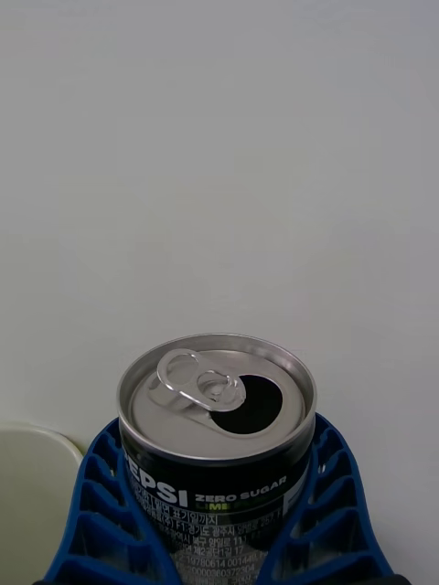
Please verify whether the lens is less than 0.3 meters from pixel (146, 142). Yes
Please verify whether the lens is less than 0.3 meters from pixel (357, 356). Yes
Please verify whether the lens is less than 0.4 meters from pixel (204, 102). Yes
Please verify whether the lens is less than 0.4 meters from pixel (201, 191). Yes
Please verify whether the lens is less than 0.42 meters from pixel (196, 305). Yes
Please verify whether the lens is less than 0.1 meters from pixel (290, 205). No
